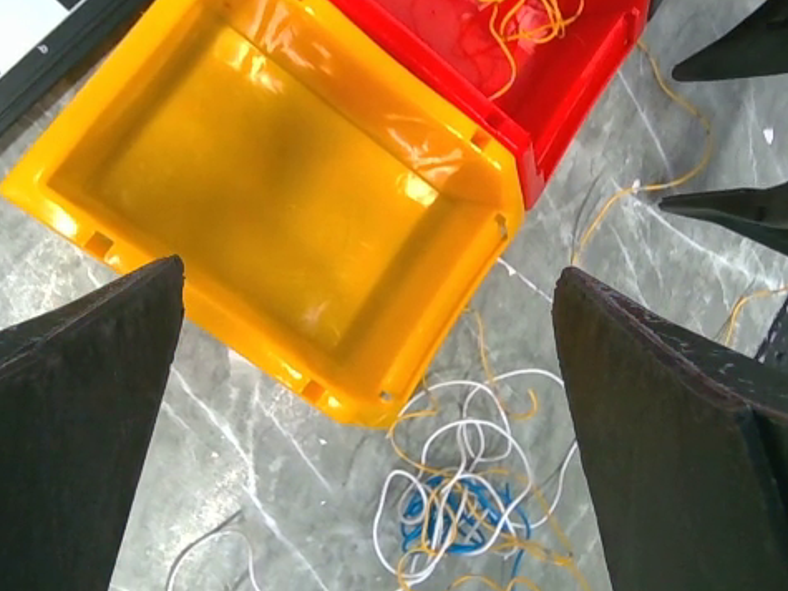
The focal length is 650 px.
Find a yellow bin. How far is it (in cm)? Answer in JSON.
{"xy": [249, 138], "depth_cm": 30.1}
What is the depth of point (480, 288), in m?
0.339
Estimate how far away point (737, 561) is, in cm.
7.1
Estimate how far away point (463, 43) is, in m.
0.335
